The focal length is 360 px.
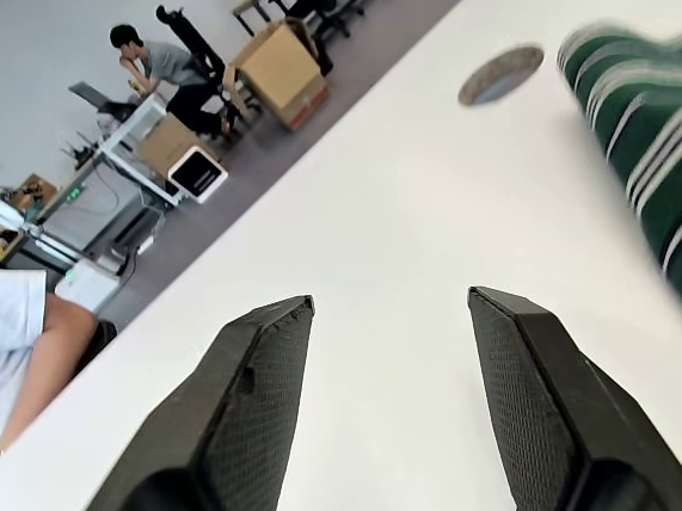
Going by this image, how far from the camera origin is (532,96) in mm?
238

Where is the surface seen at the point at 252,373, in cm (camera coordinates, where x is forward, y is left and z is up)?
(6.5, 1.6, -2.1)

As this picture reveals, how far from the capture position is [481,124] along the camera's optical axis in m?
0.25

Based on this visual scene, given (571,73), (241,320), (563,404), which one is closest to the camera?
(563,404)

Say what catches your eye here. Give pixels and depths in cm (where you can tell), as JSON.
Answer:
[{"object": "round grey disc", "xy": [503, 73], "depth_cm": 27.7}, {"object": "cardboard box", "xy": [282, 68]}]

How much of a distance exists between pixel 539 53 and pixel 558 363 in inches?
11.32

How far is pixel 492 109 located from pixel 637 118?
0.416ft

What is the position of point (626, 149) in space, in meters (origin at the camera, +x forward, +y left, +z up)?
(0.141, -0.115, 0.042)

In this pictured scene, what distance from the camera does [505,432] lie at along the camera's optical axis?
71 millimetres

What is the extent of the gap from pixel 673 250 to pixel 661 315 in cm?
2.4

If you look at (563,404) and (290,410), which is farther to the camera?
(290,410)

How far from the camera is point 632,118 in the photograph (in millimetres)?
140

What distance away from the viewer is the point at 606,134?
15.4cm

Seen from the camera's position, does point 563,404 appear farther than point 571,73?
No

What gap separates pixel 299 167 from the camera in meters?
0.40

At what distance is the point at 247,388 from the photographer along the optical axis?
6.3 centimetres

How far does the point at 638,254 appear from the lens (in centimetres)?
13.2

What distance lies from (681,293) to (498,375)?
92 millimetres
